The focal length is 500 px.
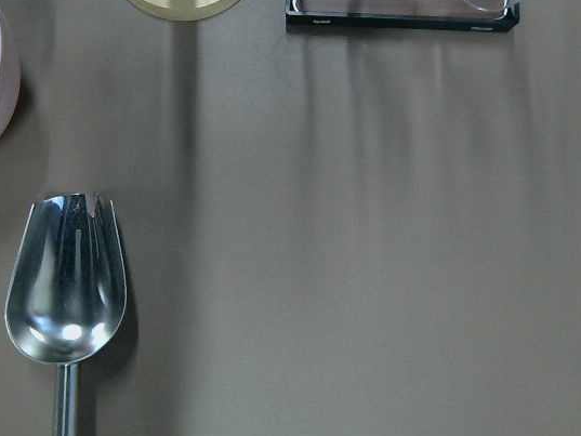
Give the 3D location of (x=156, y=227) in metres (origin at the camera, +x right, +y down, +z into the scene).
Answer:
(-0.120, 0.009, 0.446)

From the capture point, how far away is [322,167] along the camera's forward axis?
45.6cm

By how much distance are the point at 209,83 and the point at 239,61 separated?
0.04 meters

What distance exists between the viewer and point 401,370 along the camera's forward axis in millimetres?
437

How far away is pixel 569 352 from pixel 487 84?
249mm

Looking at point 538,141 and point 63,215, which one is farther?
point 538,141

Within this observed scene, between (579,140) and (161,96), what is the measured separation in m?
0.39

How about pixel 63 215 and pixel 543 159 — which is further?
pixel 543 159

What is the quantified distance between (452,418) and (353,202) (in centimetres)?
20.4

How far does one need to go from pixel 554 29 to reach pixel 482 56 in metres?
0.07

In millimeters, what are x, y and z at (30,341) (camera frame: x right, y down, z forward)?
(-205, 97, 389)

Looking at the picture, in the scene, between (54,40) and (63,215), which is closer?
(63,215)

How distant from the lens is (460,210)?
45.4 centimetres

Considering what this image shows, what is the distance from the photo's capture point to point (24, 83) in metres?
0.46

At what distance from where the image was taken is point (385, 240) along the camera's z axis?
45.0 centimetres

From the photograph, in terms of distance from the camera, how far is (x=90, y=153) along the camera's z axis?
0.45 metres

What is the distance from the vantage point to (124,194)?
0.45 meters

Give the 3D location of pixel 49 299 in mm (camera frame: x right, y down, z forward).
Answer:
(-198, 67, 404)

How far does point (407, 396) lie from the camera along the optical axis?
43.5 centimetres

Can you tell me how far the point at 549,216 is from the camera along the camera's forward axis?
45.6cm

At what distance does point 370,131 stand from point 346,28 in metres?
0.10
